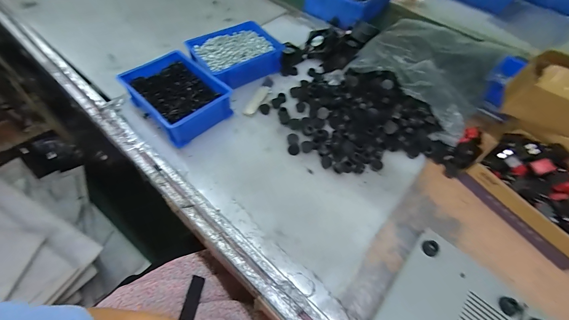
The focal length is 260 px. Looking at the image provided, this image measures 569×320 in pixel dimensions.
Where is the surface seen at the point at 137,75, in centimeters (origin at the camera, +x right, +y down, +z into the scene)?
(-31.0, -17.7, 54.2)

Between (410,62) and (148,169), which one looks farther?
(410,62)

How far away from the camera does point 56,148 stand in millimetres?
1015

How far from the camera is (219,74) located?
1.833 feet

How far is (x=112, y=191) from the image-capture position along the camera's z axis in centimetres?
131.8

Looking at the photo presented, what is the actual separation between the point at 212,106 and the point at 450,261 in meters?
0.484

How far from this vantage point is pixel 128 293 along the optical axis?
41.6 centimetres

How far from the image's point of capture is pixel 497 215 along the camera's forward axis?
453mm

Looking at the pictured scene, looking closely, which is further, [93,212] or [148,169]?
[93,212]

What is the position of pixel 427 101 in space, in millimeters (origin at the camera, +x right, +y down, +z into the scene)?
(286, -117, 514)

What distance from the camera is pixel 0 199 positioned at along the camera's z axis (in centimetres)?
81.2

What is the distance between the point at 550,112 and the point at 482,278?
0.320 m

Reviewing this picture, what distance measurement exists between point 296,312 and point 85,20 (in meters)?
1.032

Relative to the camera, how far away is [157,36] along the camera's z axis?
0.886 metres

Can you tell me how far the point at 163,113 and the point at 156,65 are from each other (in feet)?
0.462

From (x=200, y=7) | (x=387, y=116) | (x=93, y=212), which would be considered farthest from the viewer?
(x=93, y=212)

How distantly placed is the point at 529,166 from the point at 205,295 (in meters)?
0.611

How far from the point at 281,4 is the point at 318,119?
0.500 m

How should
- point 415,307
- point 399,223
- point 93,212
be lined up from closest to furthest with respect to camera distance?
point 415,307, point 399,223, point 93,212

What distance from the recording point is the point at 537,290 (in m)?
0.386

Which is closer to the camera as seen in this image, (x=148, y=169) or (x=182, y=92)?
(x=148, y=169)

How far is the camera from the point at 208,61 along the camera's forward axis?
1.914ft

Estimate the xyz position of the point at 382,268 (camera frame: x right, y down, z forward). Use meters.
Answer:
(0.150, 0.167, 0.396)
